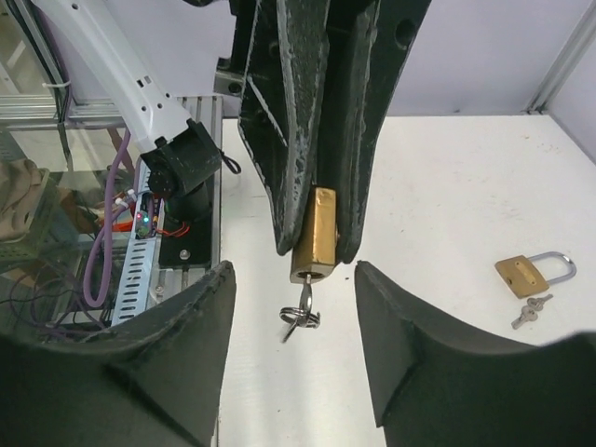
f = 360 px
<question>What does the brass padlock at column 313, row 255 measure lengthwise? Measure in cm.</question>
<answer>3.1 centimeters</answer>
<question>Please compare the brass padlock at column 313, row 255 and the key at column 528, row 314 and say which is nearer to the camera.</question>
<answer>the brass padlock</answer>
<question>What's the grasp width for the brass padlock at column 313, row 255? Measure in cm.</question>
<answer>1.1 centimeters</answer>
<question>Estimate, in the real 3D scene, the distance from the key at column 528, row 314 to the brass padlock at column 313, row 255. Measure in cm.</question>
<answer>48.3 centimeters</answer>
